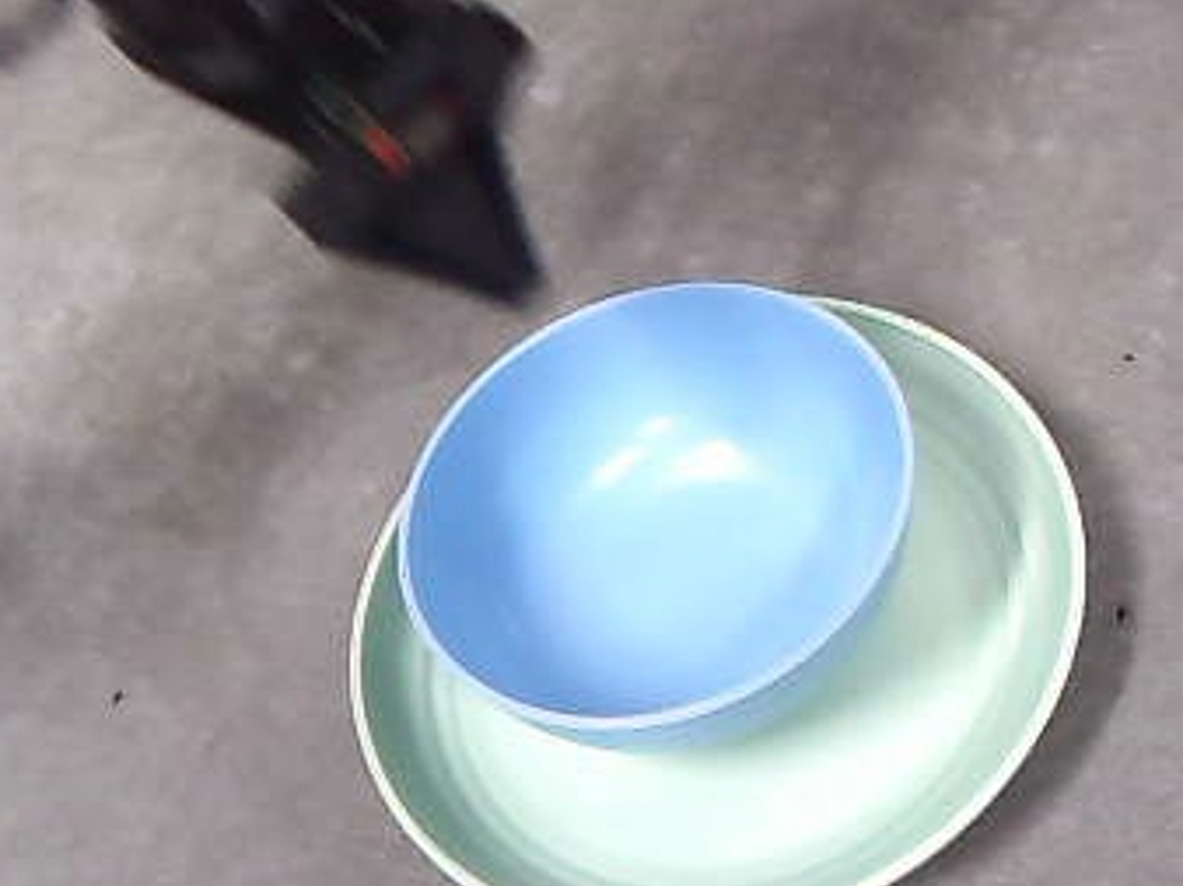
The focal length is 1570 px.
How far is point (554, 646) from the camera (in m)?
0.44
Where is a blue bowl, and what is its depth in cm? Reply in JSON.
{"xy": [656, 509], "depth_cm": 46.7}
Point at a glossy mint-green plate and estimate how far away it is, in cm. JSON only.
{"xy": [750, 835], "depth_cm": 40.5}
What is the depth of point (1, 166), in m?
0.67
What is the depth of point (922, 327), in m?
0.44
